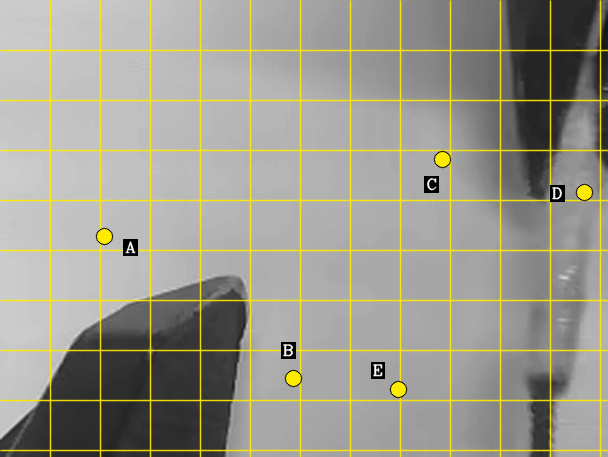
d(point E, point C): 1.5 in.
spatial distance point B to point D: 1.8 in.
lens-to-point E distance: 4.2 in.
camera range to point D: 4.4 in.
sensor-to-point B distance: 4.3 in.
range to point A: 4.9 in.
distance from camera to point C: 5.1 in.
